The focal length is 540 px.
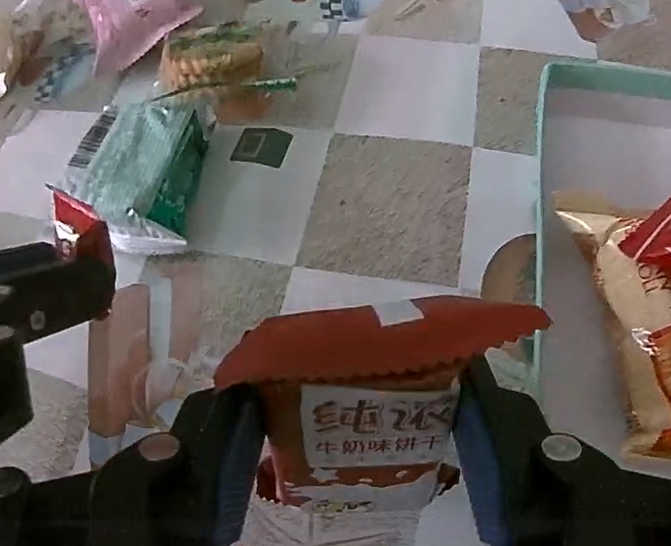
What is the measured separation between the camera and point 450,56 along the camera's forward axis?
24.5 centimetres

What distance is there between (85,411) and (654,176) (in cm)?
25.0

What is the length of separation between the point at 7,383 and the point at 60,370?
0.399ft

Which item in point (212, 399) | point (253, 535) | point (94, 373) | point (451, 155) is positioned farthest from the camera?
point (451, 155)

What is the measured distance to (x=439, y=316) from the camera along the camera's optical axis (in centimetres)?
10.1

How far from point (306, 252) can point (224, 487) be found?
136mm

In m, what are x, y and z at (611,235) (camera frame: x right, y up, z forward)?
(0.087, 0.010, 0.155)

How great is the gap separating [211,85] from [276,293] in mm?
94

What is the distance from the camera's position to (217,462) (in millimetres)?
81

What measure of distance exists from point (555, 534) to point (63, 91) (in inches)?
12.20

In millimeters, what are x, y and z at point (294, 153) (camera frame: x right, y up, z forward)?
(-18, 51, 230)

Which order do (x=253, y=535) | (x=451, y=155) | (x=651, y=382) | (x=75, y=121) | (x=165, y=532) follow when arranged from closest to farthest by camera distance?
(x=165, y=532)
(x=651, y=382)
(x=253, y=535)
(x=451, y=155)
(x=75, y=121)

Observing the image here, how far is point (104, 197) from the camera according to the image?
0.644ft

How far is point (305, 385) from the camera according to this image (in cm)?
9.8

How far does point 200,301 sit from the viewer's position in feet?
0.669

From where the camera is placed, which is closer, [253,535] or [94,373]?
[253,535]

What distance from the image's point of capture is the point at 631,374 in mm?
144

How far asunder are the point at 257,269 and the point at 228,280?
0.012 m

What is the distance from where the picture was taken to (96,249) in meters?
0.151

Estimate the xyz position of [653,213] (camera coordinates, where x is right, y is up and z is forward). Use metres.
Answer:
(0.104, 0.017, 0.154)

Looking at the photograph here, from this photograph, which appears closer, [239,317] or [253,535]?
[253,535]

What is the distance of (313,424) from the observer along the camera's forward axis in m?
0.104

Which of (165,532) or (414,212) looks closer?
(165,532)
